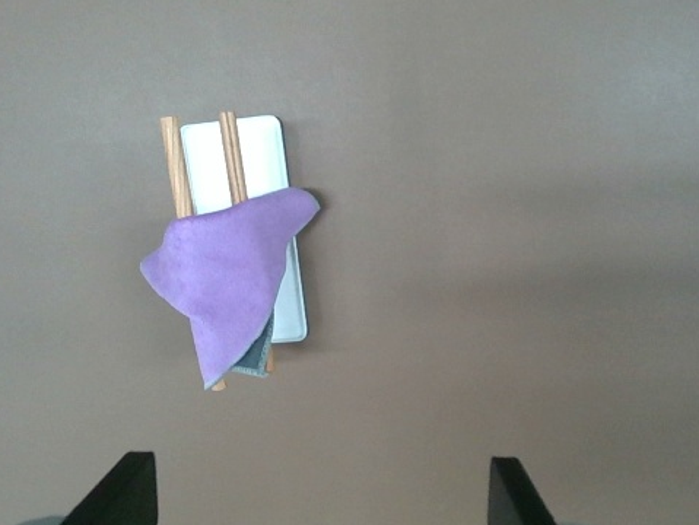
The point at (x=565, y=385) lies at roughly 613 mm from the camera.
The distance between the lens and the point at (x=127, y=264) is 627 mm.
The point at (x=356, y=156) appears at a camera distance of 584 mm.
The point at (x=486, y=41) lies at roughly 551 mm from the camera.
From the lens, the point at (x=296, y=404) is about 644 mm away.
Measured from the camera, the point at (x=394, y=102) is 570 mm away.
Measured from the camera, the point at (x=280, y=101) is 579 mm away.
